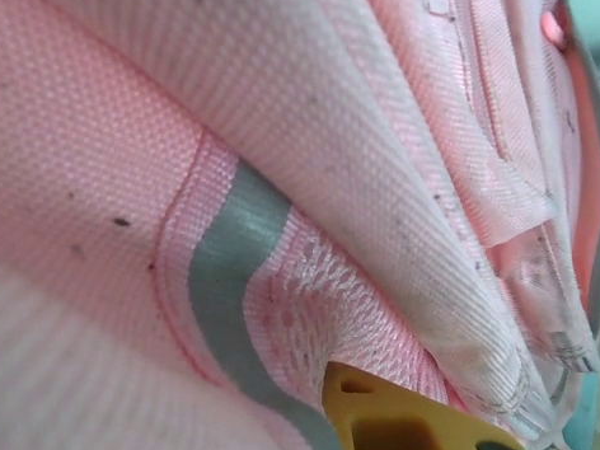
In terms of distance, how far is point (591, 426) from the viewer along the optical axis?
1.269 feet

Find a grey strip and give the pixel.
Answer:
(225, 272)

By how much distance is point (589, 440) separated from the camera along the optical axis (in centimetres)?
38.3

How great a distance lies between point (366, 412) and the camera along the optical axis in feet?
0.24

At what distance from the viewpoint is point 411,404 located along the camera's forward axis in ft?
0.24

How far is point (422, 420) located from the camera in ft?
0.23

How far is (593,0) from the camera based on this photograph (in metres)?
0.69
